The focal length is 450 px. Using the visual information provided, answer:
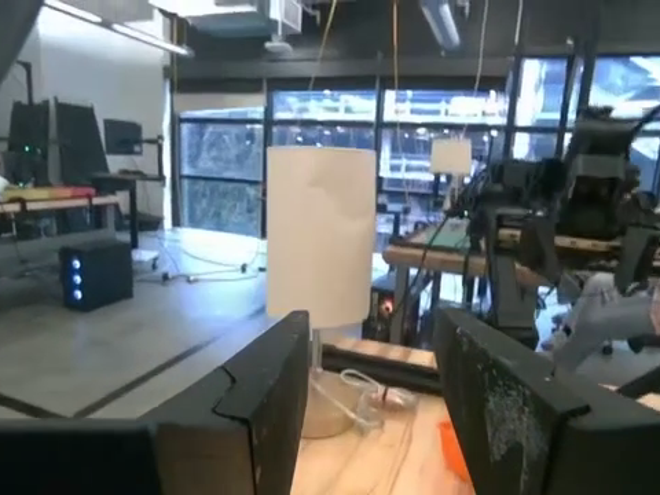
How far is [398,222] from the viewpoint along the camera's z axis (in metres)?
4.772

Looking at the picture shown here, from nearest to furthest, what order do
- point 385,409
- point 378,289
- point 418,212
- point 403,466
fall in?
1. point 403,466
2. point 385,409
3. point 378,289
4. point 418,212

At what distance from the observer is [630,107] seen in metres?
4.048

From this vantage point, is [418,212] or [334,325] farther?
[418,212]

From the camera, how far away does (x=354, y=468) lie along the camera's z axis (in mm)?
586

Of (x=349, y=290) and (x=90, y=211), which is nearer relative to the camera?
(x=349, y=290)

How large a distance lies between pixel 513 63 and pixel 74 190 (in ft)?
13.533

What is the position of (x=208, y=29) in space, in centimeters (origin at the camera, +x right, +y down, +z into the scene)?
(-143.0, -256.1, 525.3)

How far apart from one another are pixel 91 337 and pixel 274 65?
363.0 centimetres

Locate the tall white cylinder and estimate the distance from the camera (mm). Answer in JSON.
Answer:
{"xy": [322, 235], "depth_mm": 601}

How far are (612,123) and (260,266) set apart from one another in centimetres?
470.1

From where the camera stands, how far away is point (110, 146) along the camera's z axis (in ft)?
15.448

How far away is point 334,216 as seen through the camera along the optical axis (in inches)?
23.61

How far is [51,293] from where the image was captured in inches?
152.73

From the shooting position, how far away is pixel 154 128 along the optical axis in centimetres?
556.3

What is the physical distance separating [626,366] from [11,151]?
16.653ft

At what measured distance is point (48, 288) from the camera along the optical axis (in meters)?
3.973

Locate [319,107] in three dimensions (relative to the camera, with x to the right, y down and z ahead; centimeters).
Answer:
(-11.7, -158.8, 509.1)
